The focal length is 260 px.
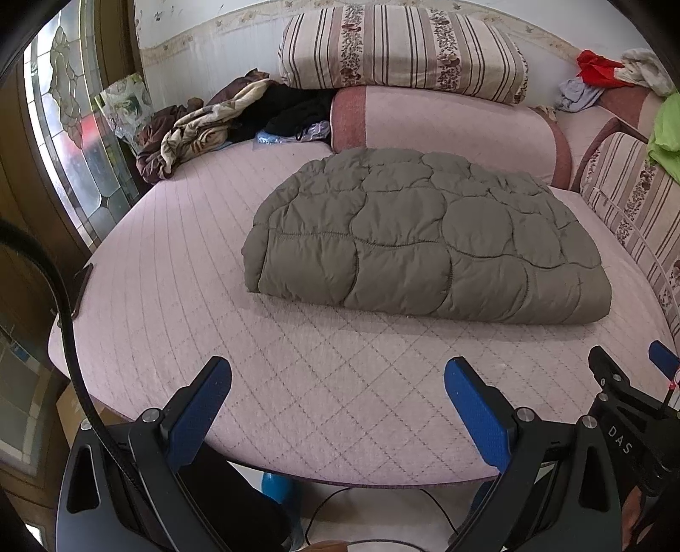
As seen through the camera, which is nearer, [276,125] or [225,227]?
[225,227]

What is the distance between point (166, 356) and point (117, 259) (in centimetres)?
25.3

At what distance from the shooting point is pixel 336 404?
8.81 inches

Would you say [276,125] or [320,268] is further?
[276,125]

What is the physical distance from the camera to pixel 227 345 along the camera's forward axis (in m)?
0.258

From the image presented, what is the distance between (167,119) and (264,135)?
0.462 meters

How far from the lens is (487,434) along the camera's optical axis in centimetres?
6.5

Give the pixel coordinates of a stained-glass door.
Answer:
[72,128]

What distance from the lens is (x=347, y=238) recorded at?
26.3 centimetres

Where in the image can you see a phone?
[81,285]

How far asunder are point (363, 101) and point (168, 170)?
1.938ft

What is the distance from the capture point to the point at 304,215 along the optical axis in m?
0.285

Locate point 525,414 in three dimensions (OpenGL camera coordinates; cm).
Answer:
(6.1, -4.2, -6.1)

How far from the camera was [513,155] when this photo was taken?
58.3 cm

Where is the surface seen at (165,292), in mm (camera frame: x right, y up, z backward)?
(-234, -11, -297)

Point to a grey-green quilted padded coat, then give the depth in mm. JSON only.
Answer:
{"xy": [425, 238], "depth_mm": 251}

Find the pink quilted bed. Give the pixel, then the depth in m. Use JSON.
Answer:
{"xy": [170, 306], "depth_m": 0.284}

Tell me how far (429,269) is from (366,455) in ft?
0.597

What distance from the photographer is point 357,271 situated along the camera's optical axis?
0.239 metres

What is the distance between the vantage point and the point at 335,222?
27.2 centimetres

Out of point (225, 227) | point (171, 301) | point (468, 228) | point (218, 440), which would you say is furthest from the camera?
point (225, 227)
